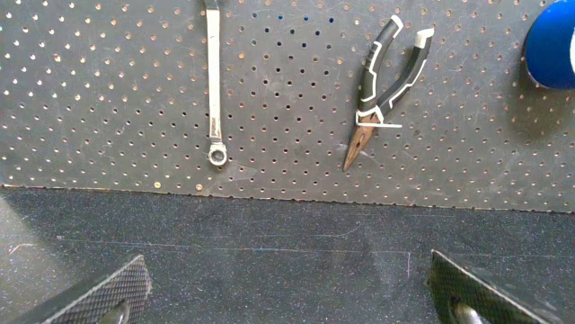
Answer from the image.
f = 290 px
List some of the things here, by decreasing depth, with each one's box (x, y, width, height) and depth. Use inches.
1. silver wrench: [204, 0, 23, 166], 13.7 in
2. grey metal pegboard: [0, 0, 575, 212], 12.6 in
3. black and white pliers: [343, 15, 91, 156], 12.5 in
4. blue round object: [526, 0, 49, 89], 11.1 in

